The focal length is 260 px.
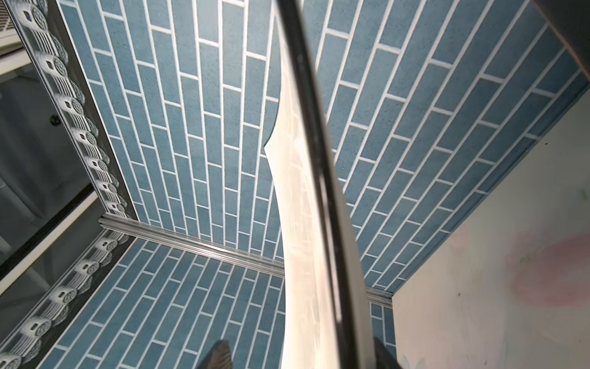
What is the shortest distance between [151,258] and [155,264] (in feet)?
0.083

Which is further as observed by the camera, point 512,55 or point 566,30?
point 512,55

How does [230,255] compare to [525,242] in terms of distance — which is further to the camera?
[230,255]

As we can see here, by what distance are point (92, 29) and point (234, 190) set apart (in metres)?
0.390

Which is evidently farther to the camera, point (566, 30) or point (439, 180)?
point (439, 180)

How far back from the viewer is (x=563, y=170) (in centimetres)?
37.3

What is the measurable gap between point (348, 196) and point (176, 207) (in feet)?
1.634

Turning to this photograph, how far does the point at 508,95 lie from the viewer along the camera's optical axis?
0.423 meters

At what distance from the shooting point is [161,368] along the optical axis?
1.944ft

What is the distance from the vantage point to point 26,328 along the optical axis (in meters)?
0.598

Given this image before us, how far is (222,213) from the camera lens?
733 mm

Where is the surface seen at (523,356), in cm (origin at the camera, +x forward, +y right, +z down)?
(34.6, 31.6, 22.4)

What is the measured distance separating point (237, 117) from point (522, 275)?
544mm

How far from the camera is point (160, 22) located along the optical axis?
44.7 cm

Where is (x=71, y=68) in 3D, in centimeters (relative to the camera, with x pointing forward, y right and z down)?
(52.9, -44.7, -21.4)

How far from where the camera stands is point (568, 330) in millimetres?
305

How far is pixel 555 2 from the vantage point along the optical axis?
202 millimetres

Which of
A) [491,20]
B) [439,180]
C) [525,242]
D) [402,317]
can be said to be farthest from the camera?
[402,317]

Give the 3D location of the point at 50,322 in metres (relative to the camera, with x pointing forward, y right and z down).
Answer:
(0.616, -0.609, 0.319)

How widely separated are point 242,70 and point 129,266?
0.645 metres

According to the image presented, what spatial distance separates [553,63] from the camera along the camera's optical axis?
1.276ft

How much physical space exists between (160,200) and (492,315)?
2.625 ft

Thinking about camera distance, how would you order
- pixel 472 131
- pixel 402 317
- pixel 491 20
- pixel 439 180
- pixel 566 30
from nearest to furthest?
pixel 566 30 → pixel 491 20 → pixel 472 131 → pixel 439 180 → pixel 402 317
